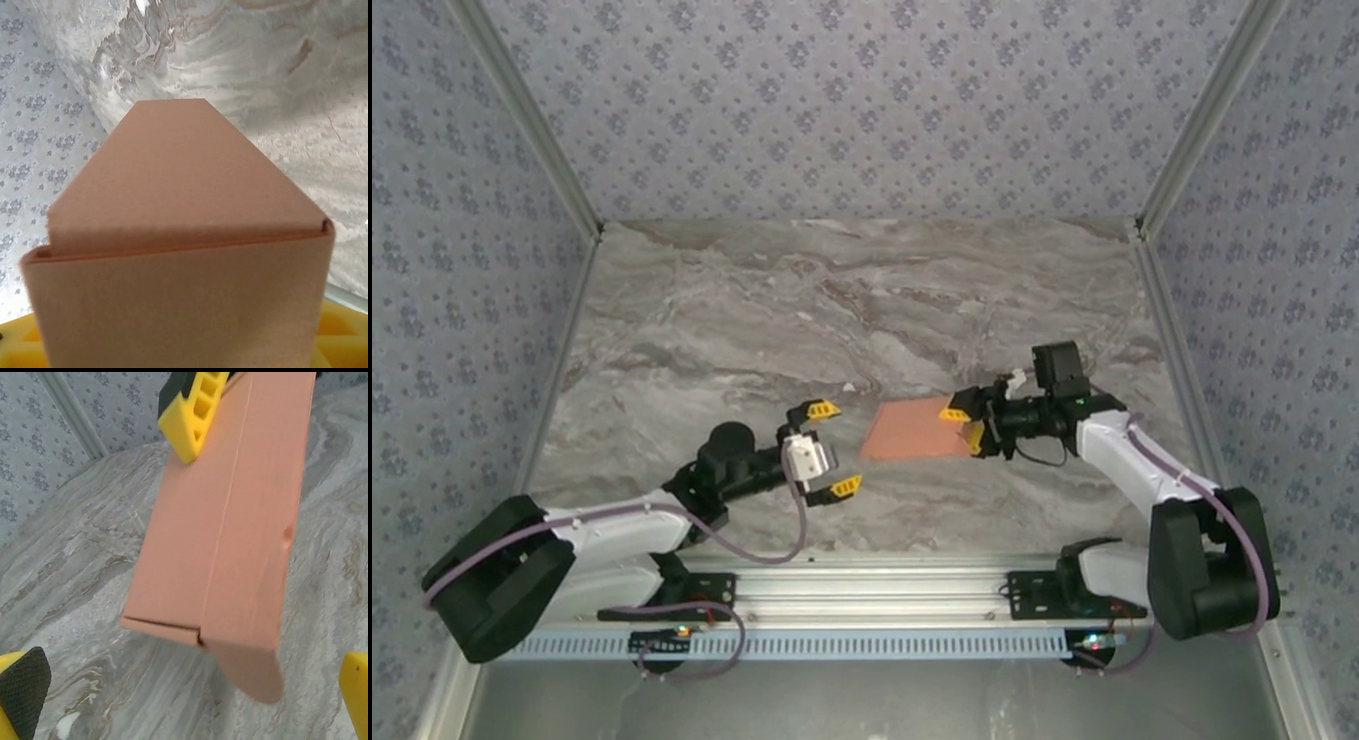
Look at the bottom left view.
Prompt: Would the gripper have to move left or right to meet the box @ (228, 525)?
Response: right

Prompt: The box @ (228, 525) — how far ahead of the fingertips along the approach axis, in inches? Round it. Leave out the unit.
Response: 2

